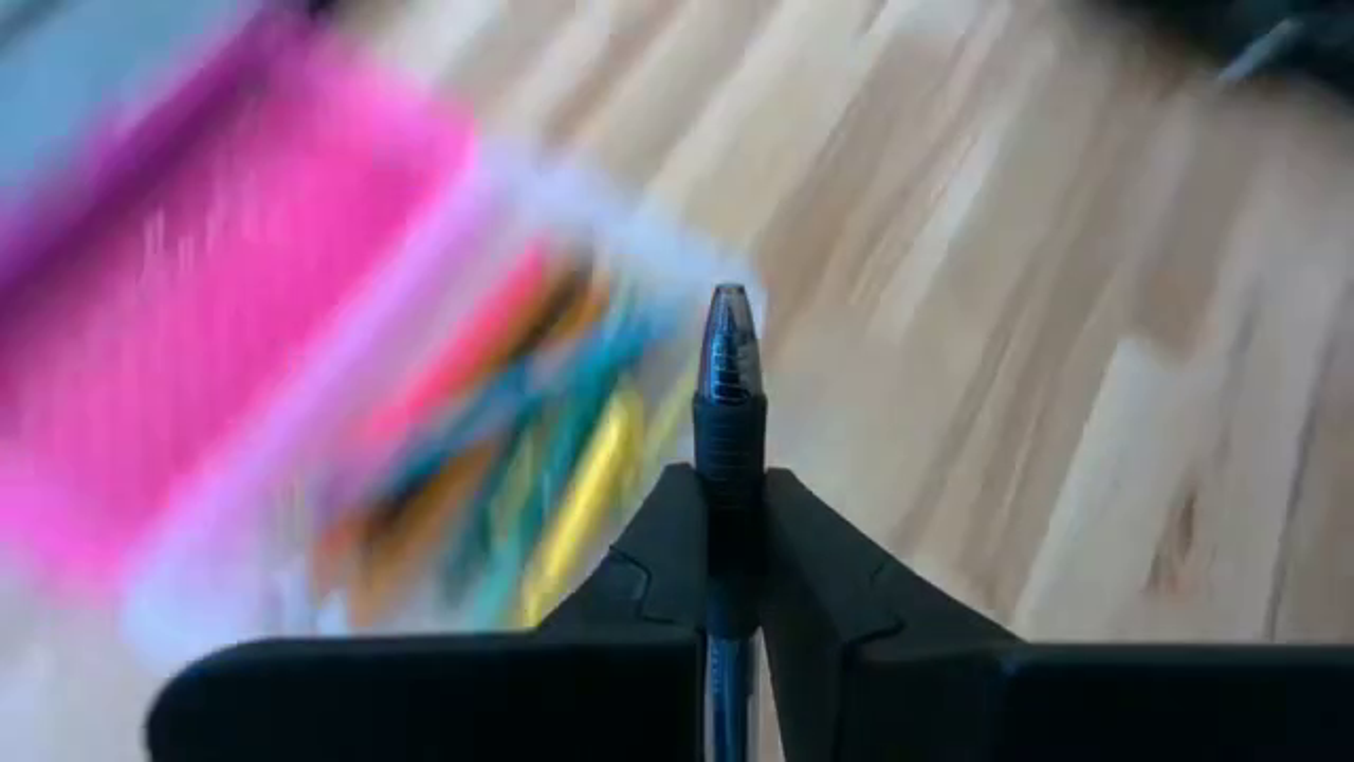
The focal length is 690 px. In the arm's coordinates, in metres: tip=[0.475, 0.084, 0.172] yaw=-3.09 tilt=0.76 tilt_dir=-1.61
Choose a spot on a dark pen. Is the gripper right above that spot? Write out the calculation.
Dark pen: pixel (730, 398)
Spot straight below the gripper: (675, 608)
Error right in the image ≈ -0.004 m
Error up in the image ≈ 0.010 m
Image right, in the arm's axes = (cos(yaw), sin(yaw)) = (cos(-3.09), sin(-3.09)) = (-0.999, -0.052)
Image up, in the arm's axes = (-sin(yaw), cos(yaw)) = (0.052, -0.999)
Move = error right × image right + error up × image up = -0.004 × (-0.999, -0.052) + 0.010 × (0.052, -0.999) = (0.005, -0.010) m
New position = tip + move = (0.475, 0.084) + (0.005, -0.010) = (0.480, 0.074) m
Distance to move = √(0.005² + (-0.010)²) = 0.011 m
Lined up (within 0.02 m)? 0.011 < 0.02, so yes
